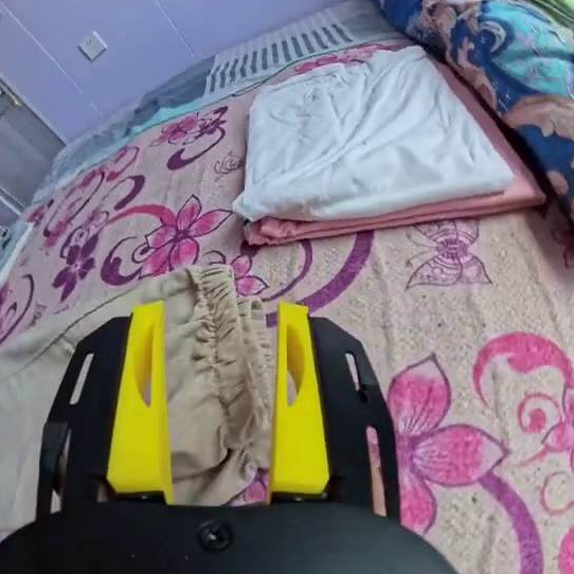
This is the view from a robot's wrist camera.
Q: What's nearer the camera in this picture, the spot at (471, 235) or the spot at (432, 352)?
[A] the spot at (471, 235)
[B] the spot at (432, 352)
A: [B] the spot at (432, 352)
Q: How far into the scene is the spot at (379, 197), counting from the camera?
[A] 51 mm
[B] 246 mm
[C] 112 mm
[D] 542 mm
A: [B] 246 mm
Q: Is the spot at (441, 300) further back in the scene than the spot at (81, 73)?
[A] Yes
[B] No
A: [B] No
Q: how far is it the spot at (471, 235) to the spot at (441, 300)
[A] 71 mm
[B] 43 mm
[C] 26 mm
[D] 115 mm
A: [A] 71 mm
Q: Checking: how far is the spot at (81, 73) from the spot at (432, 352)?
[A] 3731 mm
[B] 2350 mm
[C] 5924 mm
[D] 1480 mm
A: [D] 1480 mm
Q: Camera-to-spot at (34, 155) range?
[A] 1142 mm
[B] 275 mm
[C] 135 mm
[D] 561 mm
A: [A] 1142 mm
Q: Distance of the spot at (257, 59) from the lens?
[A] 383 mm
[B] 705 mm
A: [B] 705 mm
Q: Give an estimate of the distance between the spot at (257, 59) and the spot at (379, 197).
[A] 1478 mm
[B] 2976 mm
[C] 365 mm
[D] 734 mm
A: [D] 734 mm
